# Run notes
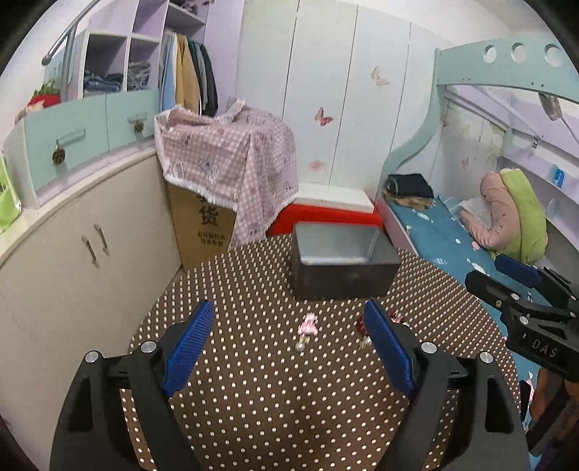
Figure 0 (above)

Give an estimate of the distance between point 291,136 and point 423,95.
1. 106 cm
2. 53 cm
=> 1
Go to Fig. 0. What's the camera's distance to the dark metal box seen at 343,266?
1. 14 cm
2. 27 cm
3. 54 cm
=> 2
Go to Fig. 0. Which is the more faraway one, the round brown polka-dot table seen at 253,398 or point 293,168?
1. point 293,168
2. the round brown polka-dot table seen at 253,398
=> 1
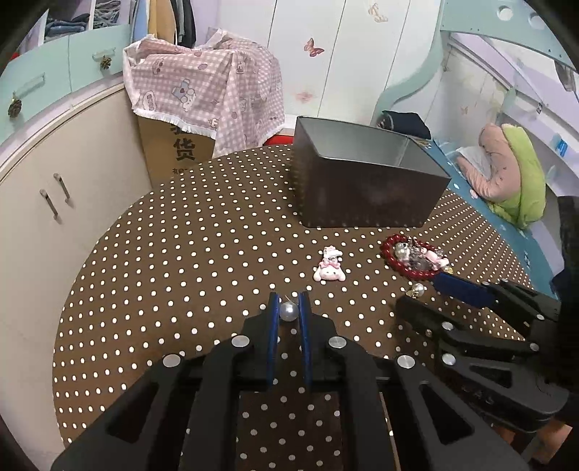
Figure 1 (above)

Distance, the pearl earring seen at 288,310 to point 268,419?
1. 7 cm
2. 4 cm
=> 1
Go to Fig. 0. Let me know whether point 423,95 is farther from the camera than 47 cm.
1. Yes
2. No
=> 1
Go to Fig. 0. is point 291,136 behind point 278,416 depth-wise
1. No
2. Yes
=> 2
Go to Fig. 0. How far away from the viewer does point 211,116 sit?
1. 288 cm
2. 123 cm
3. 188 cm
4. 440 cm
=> 2
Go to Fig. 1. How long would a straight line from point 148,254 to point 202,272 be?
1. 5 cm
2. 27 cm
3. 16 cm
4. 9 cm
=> 1
